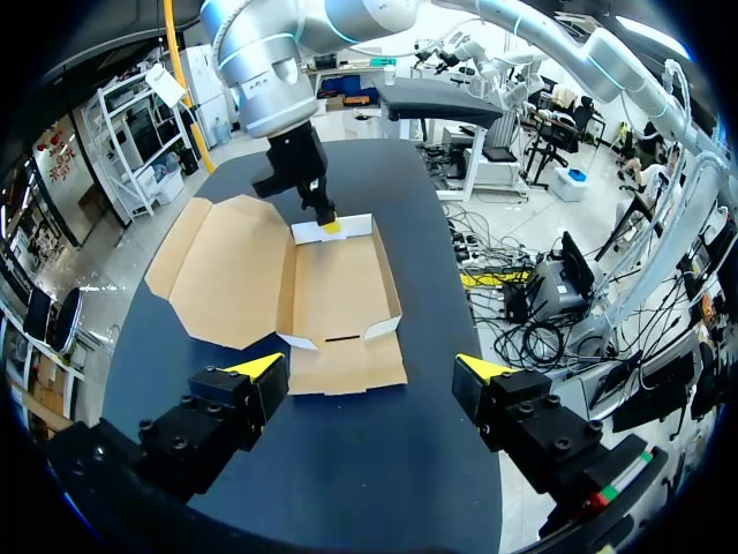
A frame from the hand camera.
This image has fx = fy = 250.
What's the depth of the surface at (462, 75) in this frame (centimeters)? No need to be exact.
The depth is 285 centimeters.
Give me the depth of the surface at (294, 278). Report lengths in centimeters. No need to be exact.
Estimated at 36 centimeters.
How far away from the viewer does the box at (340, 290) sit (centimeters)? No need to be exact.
That's 35 centimeters.
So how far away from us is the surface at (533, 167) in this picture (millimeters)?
Roughly 2074 millimeters.
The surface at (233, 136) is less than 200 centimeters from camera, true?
Nope.
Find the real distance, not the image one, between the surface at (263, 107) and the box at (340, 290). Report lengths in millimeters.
Around 264 millimeters.
